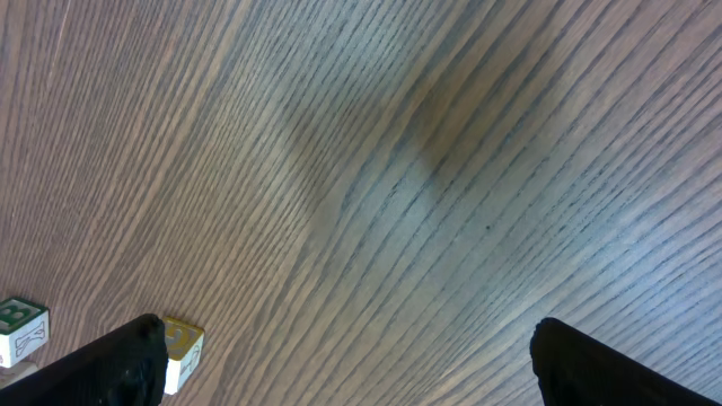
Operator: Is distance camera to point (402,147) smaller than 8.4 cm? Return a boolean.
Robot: False
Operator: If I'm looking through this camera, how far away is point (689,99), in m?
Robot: 0.159 m or so.
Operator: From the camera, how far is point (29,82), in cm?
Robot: Approximately 20.7 cm.
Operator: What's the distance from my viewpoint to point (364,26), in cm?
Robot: That's 16.9 cm.
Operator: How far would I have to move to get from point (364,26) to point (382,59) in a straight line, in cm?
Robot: They're about 1.7 cm apart.
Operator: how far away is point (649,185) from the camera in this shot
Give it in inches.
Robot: 6.8 in.
